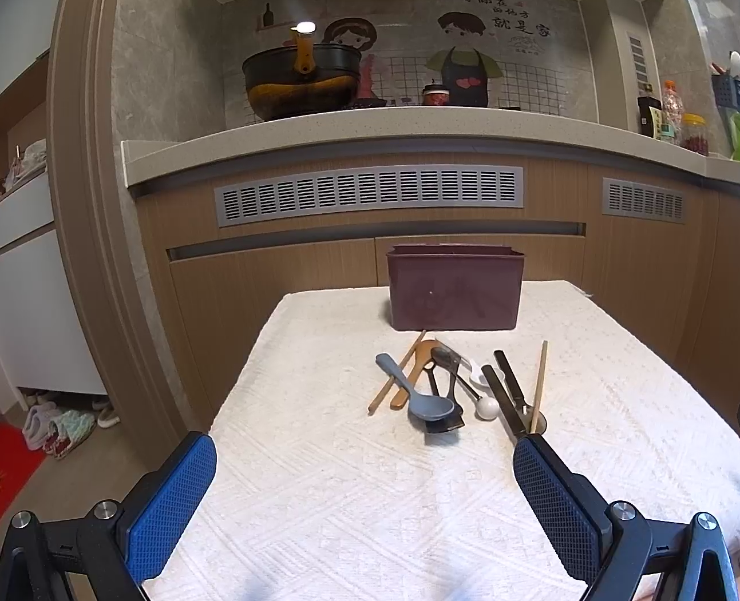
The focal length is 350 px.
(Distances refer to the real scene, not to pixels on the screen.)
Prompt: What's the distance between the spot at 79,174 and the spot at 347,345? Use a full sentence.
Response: From the spot at 79,174 to the spot at 347,345 it is 61.5 centimeters.

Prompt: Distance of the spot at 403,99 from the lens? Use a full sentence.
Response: Measured from the camera, the spot at 403,99 is 104.7 centimeters away.

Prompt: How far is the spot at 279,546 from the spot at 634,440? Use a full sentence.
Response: The spot at 634,440 lies at a distance from the spot at 279,546 of about 31.4 centimeters.

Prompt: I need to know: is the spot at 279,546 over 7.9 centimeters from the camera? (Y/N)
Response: Y

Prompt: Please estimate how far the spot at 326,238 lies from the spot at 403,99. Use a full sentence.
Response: The Euclidean distance from the spot at 326,238 to the spot at 403,99 measures 71.1 centimeters.

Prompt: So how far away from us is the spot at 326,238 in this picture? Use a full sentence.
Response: The picture puts the spot at 326,238 at a depth of 66.0 centimeters.

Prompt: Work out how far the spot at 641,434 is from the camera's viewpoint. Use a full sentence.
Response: The spot at 641,434 appears at a camera distance of 24.1 centimeters.

